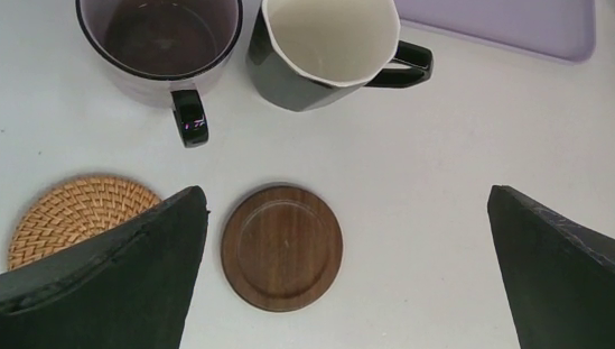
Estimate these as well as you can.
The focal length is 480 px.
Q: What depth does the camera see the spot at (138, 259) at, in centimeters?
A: 10.7
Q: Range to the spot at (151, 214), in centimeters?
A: 12.0
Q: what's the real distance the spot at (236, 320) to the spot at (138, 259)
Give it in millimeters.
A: 259
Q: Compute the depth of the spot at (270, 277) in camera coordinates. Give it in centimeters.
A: 35.5
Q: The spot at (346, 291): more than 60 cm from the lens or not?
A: No
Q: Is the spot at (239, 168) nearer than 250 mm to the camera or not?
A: No
